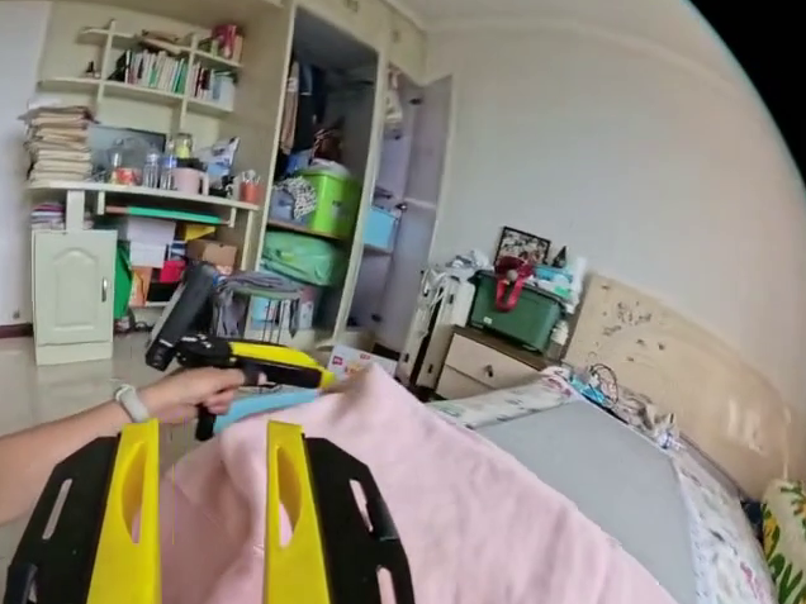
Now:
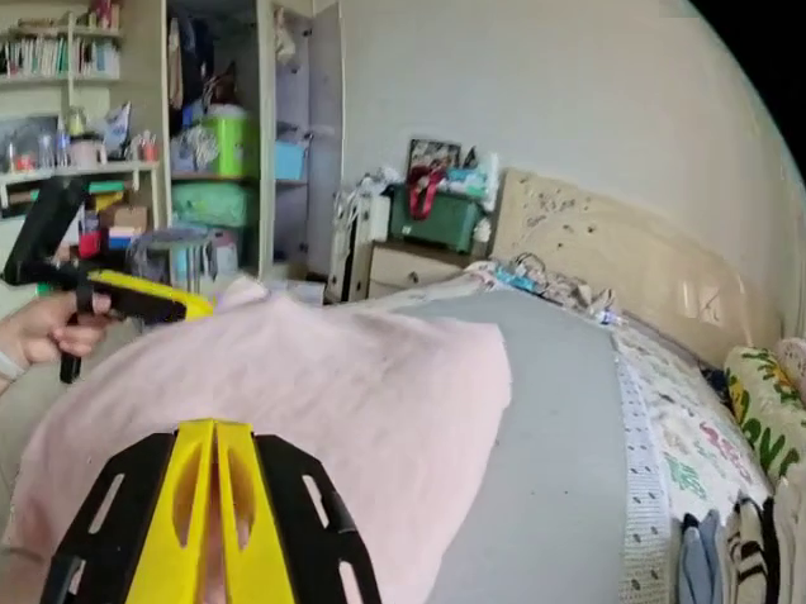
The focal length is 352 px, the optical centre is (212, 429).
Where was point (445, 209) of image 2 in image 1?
[528, 305]
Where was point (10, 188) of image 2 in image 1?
[109, 197]
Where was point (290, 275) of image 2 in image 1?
[360, 344]
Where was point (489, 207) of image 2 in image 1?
[570, 309]
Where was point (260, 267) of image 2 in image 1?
[335, 331]
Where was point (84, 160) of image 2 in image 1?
[186, 186]
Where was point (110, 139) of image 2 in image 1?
[213, 171]
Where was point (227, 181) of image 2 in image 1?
[318, 237]
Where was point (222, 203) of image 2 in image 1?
[310, 258]
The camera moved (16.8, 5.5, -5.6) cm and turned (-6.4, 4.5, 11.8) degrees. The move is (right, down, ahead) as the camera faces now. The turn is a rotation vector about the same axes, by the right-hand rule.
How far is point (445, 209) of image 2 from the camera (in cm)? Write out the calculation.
Same point in image 1: (528, 305)
Lens distortion: too large to triangulate
Estimated depth ≈ 162.9 cm
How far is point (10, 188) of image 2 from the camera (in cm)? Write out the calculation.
Same point in image 1: (109, 197)
Lens distortion: too large to triangulate
Estimated depth ≈ 153.8 cm
